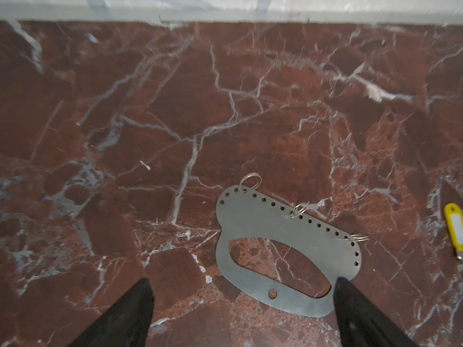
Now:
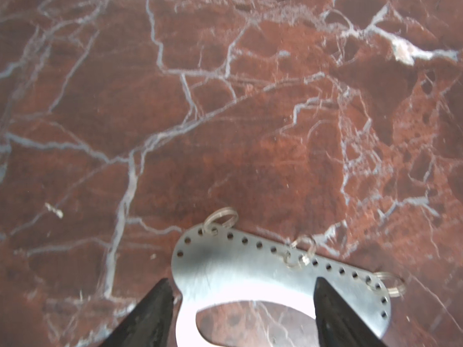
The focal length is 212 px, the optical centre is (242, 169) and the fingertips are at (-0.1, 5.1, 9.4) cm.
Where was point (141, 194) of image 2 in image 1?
[199, 162]
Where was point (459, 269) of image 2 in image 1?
[411, 241]
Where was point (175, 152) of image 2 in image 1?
[222, 139]
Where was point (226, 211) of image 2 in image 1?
[254, 174]
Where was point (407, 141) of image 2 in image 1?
[376, 150]
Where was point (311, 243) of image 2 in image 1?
[308, 208]
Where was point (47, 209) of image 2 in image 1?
[141, 164]
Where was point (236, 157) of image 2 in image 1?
[261, 147]
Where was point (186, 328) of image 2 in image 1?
[222, 252]
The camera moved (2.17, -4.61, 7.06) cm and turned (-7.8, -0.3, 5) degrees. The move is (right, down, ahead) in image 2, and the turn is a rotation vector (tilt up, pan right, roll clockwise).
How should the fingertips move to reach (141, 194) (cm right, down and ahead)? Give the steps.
Match in image 1: (199, 162)
Lens distortion: small
With the camera's turn undone = (199, 162) rotated by (7.8, 0.3, -5) degrees = (198, 137)
Disparity in x = 198 - 141 = 57 px
Pixels from centre = 198 - 242 = -44 px
Depth = (focal length · move right - pixels from centre · move ahead) / disparity = (212 · 2.17 - (-44) · 7.06) / 57 = (460.04 - (-310.64)) / 57 = 770.68 / 57 = 13.5 cm
Right of the camera = (x - centre x) · depth / focal length = (141 - 242) · 13.5 / 212 = -6.4 cm
Down from the camera = (y - centre y) · depth / focal length = (194 - 169) · 13.5 / 212 = 1.6 cm
Offset = (right, down, depth) - fingertips = (-6.4, 1.6, 13.5) - (-0.1, 5.1, 9.4) = (-6.3, -3.5, 4.1) cm
Would the fingertips close on that exact spot? no
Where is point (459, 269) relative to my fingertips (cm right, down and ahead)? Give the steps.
Match in image 1: (411, 241)
Lens distortion: small
With the camera's turn undone = (411, 241) rotated by (7.8, 0.3, -5) degrees = (412, 196)
Disparity in y = 196 - 269 = -73 px
Pixels from centre = 196 - 169 = 27 px
Depth = (focal length · move down - pixels from centre · move ahead) / disparity = (212 · (-4.61) - 27 · 7.06) / (-73) = (-977.32 - 190.62) / (-73) = -1167.94 / (-73) = 16.0 cm
Right of the camera ≈ 16.4 cm
Down from the camera ≈ 7.1 cm
Offset = (right, down, depth) - fingertips = (16.4, 7.1, 16.0) - (-0.1, 5.1, 9.4) = (16.5, 2.0, 6.6) cm
Would the fingertips close on that exact spot? no
